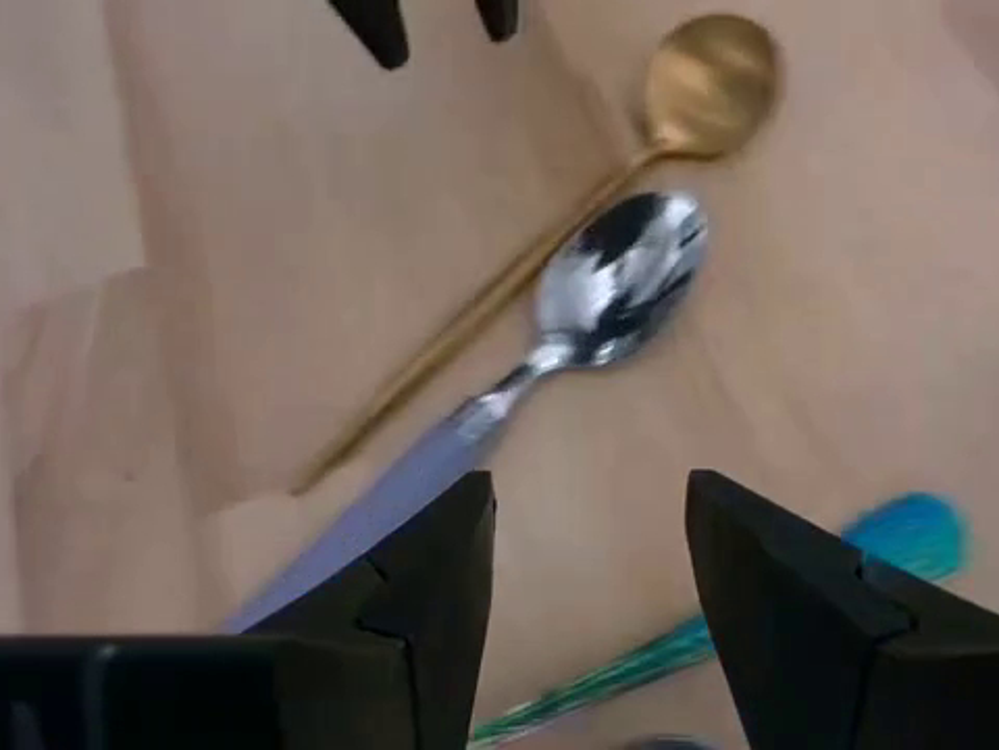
[request] Is the horizontal gap from the gold spoon at pixel 710,90 to the left edge bigger than half the image width?
(A) yes
(B) no
[reply] A
[request] If the gold spoon at pixel 710,90 were dragged vertically to the bottom of the photo, would the bottom-left quarter contain it?
(A) yes
(B) no
[reply] B
